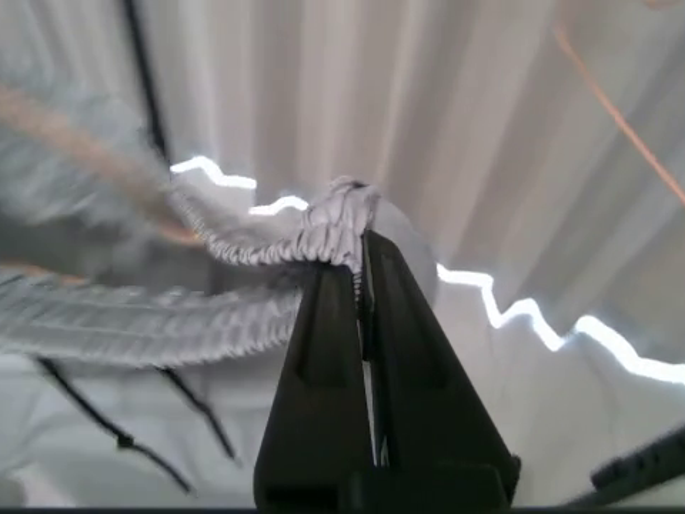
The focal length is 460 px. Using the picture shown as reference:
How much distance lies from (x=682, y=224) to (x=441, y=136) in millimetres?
557

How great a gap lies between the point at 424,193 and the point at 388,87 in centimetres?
31.5

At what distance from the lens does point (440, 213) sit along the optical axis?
1.314 meters

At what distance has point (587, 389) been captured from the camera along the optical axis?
1277 millimetres

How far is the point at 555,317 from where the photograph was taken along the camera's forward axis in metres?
1.365

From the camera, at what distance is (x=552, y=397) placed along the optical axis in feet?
4.098

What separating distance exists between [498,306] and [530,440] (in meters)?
0.398

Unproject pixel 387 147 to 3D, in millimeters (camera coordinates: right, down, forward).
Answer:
(119, -288, 1222)

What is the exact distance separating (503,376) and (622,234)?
464mm

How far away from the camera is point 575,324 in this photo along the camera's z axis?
53.49 inches

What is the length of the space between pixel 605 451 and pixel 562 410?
12.8 cm

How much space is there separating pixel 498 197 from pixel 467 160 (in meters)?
0.131

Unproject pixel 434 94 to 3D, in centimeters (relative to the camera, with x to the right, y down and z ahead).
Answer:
(21.2, -37.3, 107.1)

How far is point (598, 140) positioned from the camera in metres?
0.998

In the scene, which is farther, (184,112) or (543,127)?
(184,112)

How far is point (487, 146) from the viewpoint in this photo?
1118mm

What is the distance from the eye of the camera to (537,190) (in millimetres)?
1149

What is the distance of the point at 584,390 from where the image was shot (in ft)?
4.175

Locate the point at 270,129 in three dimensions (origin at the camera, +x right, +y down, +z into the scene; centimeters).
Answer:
(-20.9, -37.2, 133.1)
